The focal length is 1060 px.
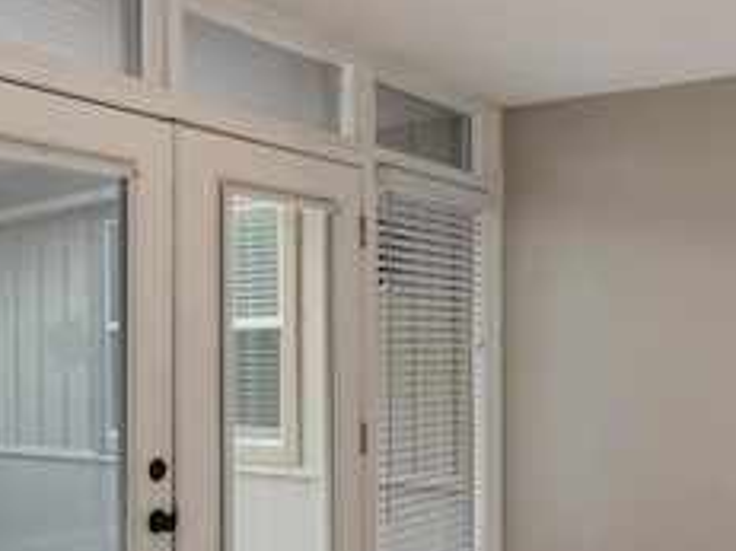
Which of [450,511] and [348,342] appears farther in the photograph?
[450,511]

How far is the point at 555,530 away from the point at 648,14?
2.24 metres

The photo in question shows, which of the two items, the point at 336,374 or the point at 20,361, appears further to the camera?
the point at 336,374

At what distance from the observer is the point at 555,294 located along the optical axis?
464cm

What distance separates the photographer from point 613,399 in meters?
4.46

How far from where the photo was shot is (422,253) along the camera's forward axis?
170 inches

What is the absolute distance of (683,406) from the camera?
429 centimetres

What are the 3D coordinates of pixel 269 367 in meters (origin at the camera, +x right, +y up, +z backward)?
(-0.32, -0.31, -3.51)

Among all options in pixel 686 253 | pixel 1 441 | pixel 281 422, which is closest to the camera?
pixel 1 441

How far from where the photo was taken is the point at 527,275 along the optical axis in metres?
4.73

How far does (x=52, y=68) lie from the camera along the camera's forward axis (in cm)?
278

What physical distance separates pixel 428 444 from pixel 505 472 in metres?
0.58

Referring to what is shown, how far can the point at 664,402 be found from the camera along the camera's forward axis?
14.2 ft

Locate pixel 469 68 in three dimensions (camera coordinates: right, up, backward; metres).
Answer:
(0.40, 0.80, -4.21)

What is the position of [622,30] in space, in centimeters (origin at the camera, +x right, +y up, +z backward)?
(88, 83, -369)

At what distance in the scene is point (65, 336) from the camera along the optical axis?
2.82 m

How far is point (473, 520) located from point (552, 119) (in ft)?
5.90

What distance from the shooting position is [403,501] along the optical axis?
412 cm

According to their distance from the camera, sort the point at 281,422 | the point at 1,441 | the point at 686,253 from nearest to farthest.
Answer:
1. the point at 1,441
2. the point at 281,422
3. the point at 686,253

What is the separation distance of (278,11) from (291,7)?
0.16 feet

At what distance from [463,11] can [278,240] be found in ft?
3.15

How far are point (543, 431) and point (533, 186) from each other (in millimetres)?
1086
